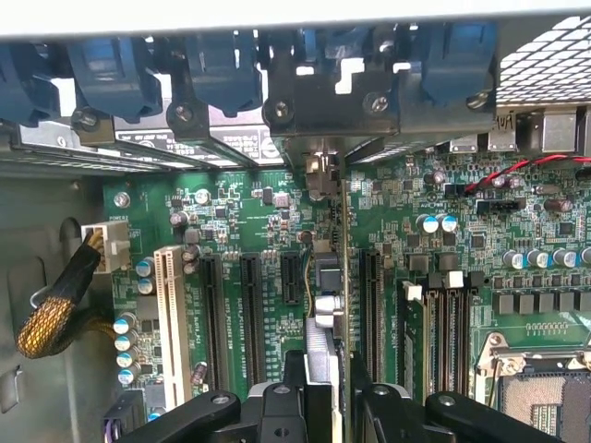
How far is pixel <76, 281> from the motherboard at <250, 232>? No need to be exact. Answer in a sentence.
My estimate is 3 inches.
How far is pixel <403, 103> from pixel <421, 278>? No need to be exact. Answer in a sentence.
My estimate is 5 inches.
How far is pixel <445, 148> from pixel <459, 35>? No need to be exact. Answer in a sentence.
My estimate is 5 inches.
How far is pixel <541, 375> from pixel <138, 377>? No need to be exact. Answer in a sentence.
My estimate is 9 inches.
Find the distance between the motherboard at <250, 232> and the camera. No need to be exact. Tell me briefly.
Roughly 7 inches from the viewpoint.
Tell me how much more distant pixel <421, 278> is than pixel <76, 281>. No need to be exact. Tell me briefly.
2 inches farther.
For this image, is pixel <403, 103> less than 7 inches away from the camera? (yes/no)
Yes
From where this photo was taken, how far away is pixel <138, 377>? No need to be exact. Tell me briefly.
8 inches or so.
